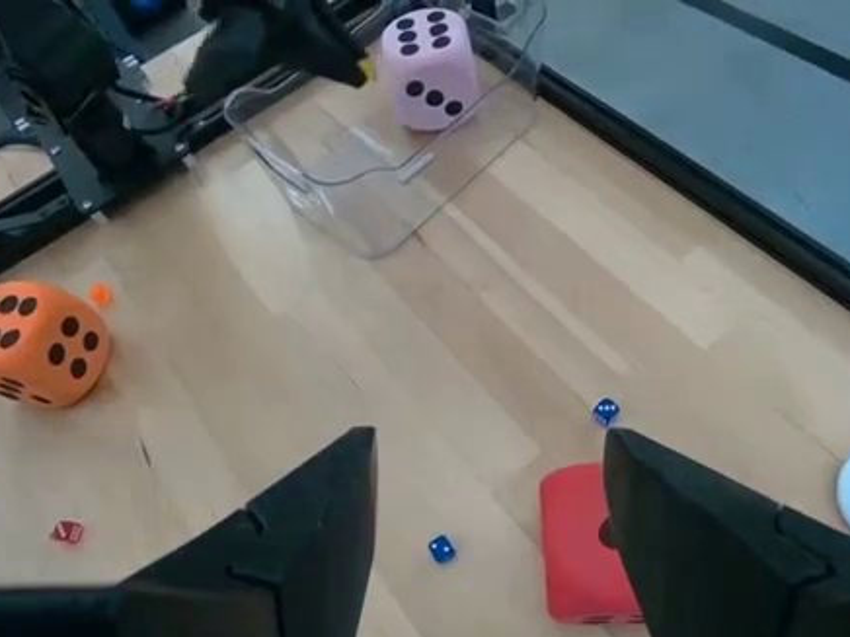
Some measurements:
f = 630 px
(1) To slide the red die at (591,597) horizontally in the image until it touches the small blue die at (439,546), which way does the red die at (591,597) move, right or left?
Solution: left
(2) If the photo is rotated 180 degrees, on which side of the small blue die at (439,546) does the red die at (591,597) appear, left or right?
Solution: left
